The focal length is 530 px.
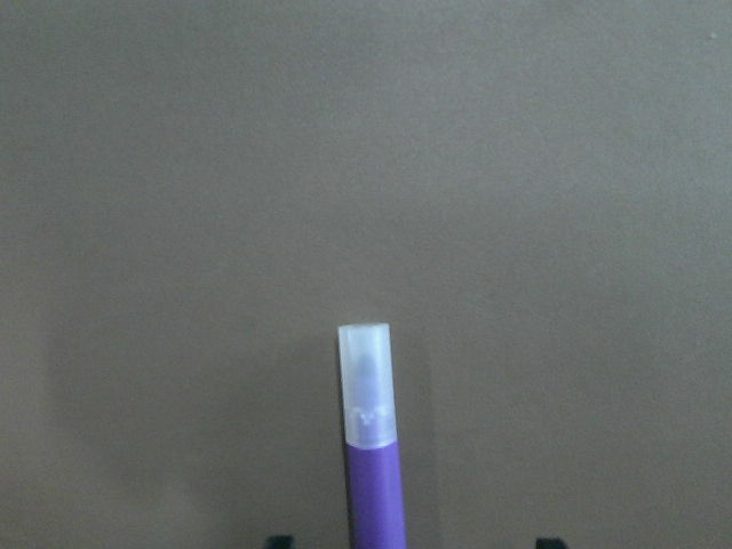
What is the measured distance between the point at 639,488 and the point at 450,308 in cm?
8.3

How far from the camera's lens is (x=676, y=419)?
16.8 cm

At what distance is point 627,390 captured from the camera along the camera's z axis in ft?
0.552

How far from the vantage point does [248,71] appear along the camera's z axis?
0.171m

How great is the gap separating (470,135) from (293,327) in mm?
84

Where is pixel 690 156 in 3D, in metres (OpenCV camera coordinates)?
(0.104, -0.038, 0.171)

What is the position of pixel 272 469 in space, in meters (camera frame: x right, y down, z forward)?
(-0.030, 0.062, 0.167)

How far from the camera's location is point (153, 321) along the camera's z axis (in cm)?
16.8

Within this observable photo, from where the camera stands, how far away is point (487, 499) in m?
0.167

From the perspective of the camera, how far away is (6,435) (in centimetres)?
16.7

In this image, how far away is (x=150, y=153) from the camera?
0.557ft

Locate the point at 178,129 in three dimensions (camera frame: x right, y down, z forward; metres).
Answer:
(-0.061, -0.046, 0.170)

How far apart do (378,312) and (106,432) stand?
94 millimetres

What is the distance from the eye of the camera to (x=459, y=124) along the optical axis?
0.171 m

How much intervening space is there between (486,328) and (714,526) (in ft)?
0.315

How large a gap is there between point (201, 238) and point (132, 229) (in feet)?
0.074

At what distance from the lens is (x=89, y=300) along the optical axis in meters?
0.168

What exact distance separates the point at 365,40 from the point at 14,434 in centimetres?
16.9
